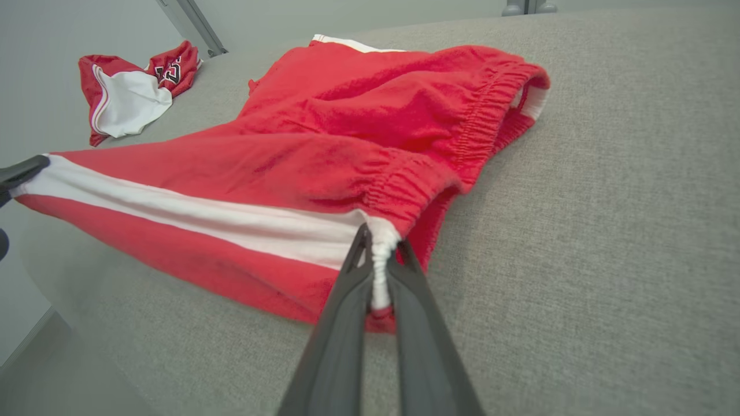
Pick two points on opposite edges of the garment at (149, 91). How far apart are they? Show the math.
Actual size ~ 15.6 cm
Edges: (87, 101), (191, 85)
Size in pixels = sqrt((191 - 87)**2 + (101 - 85)**2) = 105 px
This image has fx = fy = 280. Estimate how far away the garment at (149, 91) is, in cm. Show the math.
Depth = focal length * actual size / size in pixels = 280 * 15.6 / 105 = 41.6 cm
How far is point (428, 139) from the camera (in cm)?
17.4
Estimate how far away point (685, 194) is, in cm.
13.9
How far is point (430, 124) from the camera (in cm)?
17.2
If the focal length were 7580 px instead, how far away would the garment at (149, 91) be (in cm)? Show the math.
Depth = focal length * actual size / size in pixels = 7580 * 15.6 / 105 = 1126.2 cm
